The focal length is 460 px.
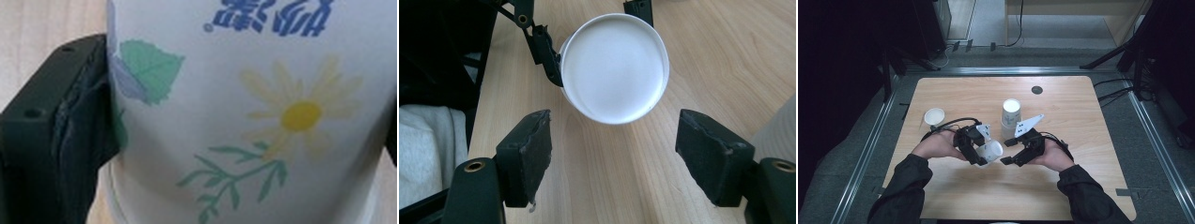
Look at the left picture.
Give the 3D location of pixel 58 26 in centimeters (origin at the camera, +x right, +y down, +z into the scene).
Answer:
(-5.2, -3.2, 16.9)

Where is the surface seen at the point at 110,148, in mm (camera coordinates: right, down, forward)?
(-18, 7, 97)

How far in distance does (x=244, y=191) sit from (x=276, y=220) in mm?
10

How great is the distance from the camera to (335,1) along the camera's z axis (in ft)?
0.197

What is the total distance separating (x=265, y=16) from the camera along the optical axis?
60 mm

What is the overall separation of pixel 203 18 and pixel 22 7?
0.416ft

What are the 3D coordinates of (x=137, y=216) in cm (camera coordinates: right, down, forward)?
(-1.2, 2.1, 9.8)

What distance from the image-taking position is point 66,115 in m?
0.075

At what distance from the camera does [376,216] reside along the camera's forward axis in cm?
18.5

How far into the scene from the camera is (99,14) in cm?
17.0

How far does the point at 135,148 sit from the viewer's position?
8.7 cm

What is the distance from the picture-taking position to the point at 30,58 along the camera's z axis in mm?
169

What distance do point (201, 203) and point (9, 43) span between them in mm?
116

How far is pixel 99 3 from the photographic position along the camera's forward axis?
170mm

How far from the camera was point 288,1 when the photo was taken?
5.9cm
